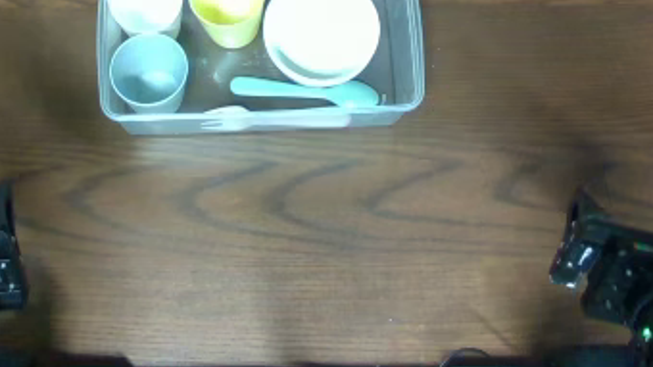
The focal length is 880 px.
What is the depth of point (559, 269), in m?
0.637
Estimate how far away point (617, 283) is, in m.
0.602
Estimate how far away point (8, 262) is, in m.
0.534
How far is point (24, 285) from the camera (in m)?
0.554
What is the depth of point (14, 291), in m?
0.551
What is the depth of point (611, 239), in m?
0.609
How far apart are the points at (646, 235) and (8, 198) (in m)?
0.438
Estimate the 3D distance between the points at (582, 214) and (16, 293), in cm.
38.8
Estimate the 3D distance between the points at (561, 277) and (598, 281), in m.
0.038
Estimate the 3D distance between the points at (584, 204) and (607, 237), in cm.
3.1
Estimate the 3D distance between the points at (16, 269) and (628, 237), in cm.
40.7
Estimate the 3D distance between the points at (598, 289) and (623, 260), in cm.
3.0
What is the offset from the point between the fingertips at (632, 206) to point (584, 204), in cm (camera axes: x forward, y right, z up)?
-5.5, -6.0, 1.0
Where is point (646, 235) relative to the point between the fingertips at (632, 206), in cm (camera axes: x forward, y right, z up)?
-8.4, -2.9, -0.6
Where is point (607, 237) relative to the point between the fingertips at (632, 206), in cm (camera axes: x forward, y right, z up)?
-7.9, -5.3, -0.8
